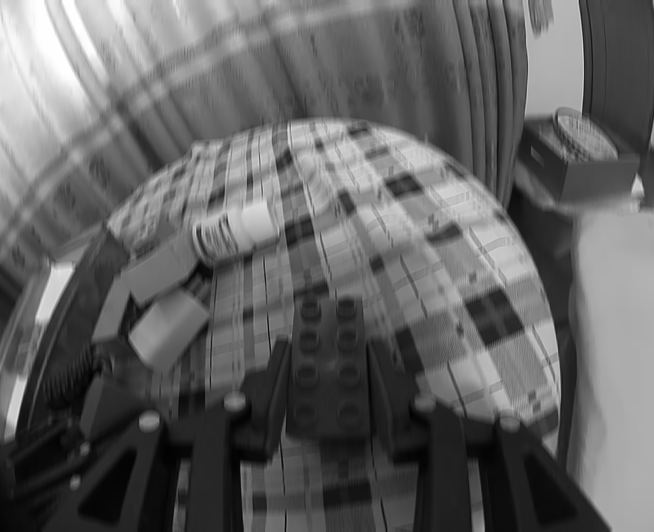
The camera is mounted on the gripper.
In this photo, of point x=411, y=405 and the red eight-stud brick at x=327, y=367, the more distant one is the red eight-stud brick at x=327, y=367.
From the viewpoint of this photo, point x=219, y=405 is 7.4 centimetres away.
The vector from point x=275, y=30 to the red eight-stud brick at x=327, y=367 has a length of 55.9 centimetres.
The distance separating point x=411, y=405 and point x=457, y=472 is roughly 2.8 centimetres.
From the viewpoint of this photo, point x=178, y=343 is 15.6 centimetres away.
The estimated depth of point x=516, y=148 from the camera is 61.1 centimetres.
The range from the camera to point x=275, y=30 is 39.2 centimetres.
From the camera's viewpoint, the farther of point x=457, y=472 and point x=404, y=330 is point x=404, y=330.
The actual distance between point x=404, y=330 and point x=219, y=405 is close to 8.3 centimetres.
